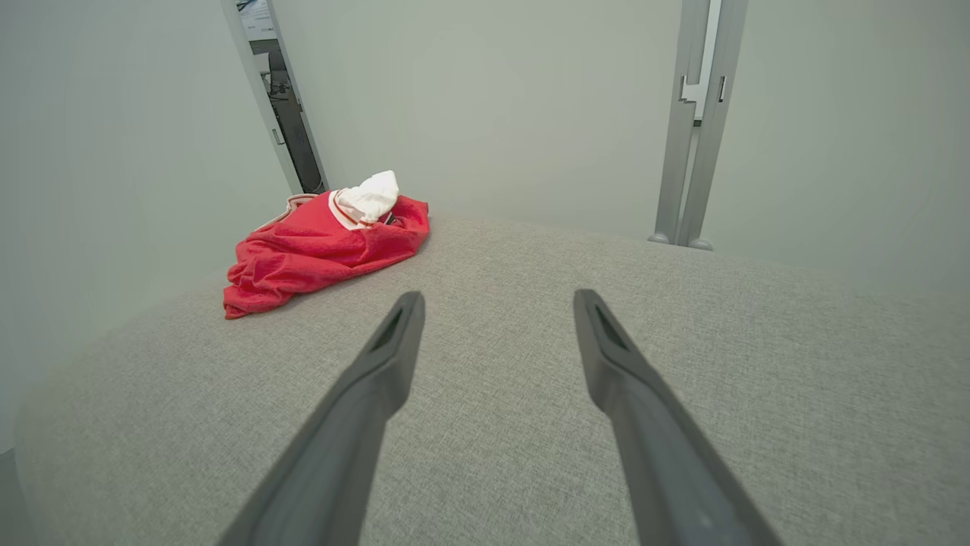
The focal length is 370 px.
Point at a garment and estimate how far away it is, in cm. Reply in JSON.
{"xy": [321, 245], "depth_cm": 37.7}
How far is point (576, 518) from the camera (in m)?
0.174
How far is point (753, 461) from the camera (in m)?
0.183
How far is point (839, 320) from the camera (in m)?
0.265
